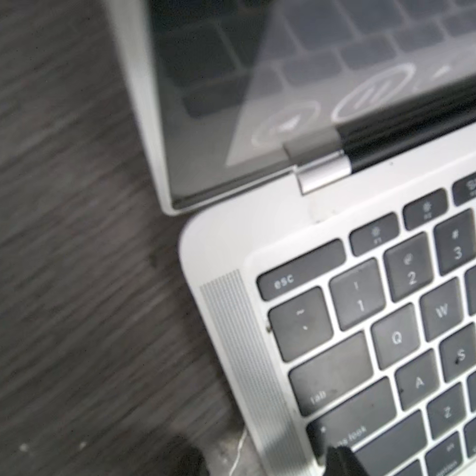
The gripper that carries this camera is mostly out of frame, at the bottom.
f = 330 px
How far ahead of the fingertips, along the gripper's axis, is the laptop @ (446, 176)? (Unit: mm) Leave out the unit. 39
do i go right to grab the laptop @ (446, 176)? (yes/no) yes
